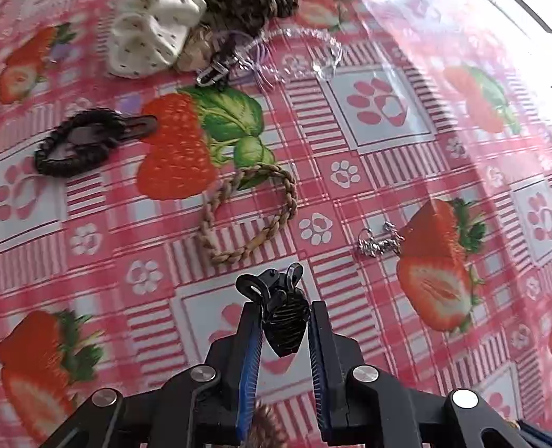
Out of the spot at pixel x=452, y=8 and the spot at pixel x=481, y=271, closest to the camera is the spot at pixel x=481, y=271.
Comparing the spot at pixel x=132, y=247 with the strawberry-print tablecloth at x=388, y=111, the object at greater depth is the strawberry-print tablecloth at x=388, y=111.
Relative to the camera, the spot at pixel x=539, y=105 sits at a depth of 26.0 cm.
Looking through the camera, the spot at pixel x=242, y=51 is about 19.9 cm away.
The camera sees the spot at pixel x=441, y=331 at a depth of 17.3 cm.
